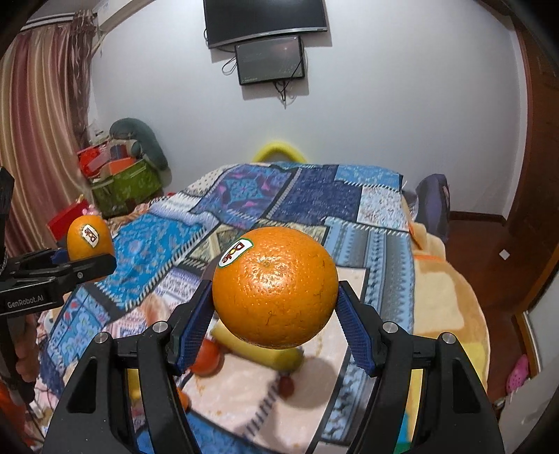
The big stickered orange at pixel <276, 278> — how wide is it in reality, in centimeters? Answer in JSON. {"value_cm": 6.0}
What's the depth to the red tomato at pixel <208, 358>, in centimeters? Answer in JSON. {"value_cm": 20.8}
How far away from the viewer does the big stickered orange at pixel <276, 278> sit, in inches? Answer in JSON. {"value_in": 3.5}
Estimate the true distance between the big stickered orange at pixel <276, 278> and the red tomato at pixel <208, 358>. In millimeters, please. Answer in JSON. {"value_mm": 187}
